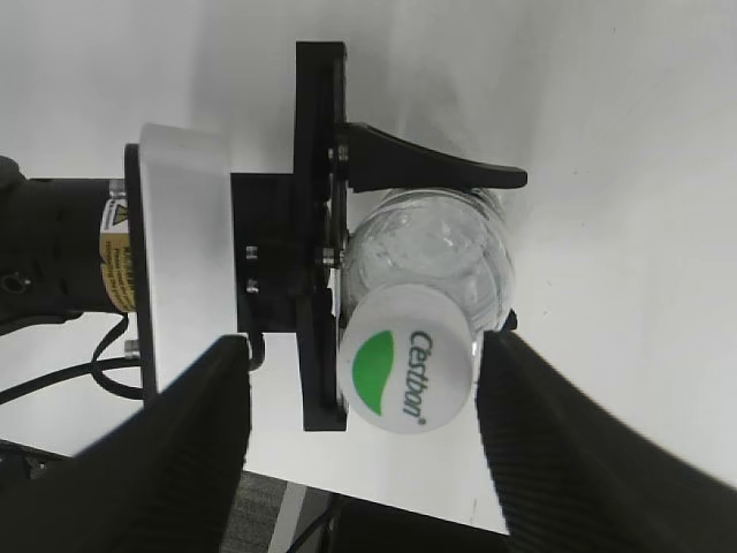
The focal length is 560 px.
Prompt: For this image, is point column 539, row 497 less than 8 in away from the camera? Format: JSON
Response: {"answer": true}

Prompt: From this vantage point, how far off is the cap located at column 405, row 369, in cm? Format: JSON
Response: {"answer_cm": 12.9}

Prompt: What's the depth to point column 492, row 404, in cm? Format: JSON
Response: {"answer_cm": 10.9}

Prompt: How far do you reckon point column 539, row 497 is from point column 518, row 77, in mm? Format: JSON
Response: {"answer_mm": 231}

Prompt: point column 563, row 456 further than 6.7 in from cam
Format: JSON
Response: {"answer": false}

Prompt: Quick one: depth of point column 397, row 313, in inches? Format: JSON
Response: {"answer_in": 5.1}

